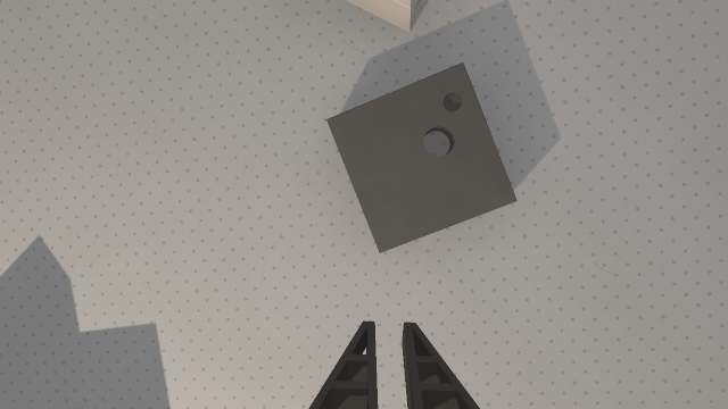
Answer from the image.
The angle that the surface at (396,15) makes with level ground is 90°.
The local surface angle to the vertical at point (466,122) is 90°.
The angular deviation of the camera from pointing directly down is 6°.
